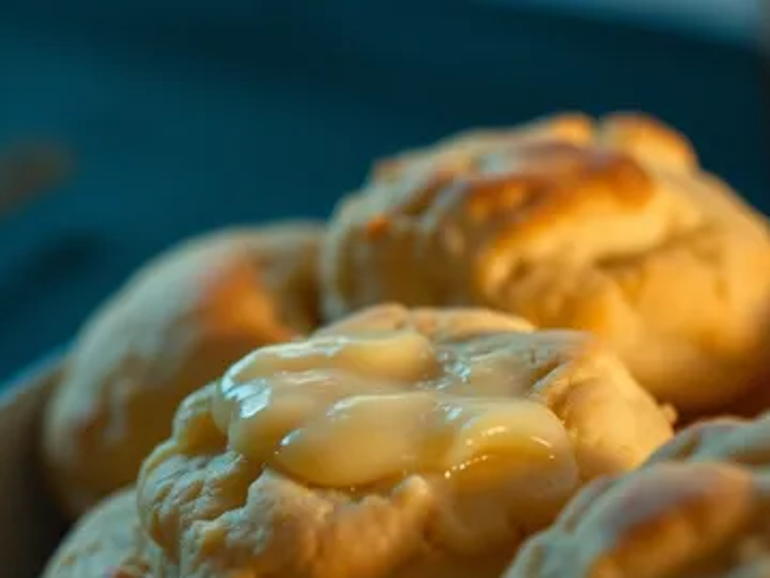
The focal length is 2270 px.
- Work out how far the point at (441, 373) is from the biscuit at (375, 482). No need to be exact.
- 1 inch
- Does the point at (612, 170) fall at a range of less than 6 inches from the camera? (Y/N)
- N
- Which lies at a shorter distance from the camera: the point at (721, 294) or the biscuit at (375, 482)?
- the biscuit at (375, 482)
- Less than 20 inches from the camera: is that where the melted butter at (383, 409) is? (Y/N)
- Y
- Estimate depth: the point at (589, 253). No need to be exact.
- 13 inches
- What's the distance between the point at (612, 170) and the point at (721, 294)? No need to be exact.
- 1 inch
